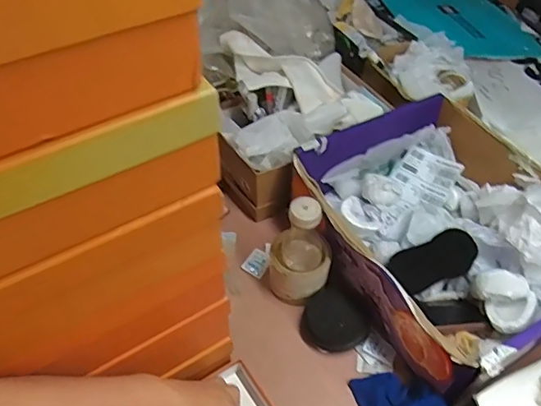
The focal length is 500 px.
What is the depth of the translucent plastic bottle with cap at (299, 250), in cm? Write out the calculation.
Endpoints: (304, 196), (296, 305)
Real size ≈ 15.2 cm
Apparent size = √((304 - 296)² + (305 - 196)²) = 109 px
Depth = focal length · real size / apparent size = 500 · 15.2 / 109 = 69.7 cm
